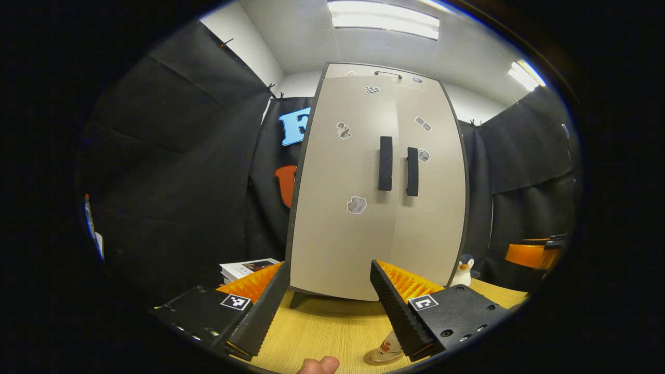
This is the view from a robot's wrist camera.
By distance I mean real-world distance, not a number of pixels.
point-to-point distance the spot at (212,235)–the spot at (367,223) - 705 millimeters
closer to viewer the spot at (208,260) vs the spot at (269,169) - the spot at (208,260)
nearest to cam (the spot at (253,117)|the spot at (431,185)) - the spot at (431,185)
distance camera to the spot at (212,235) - 614 millimeters
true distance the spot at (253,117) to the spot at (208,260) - 971 millimeters
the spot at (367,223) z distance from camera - 402 millimeters
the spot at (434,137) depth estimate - 432 millimeters
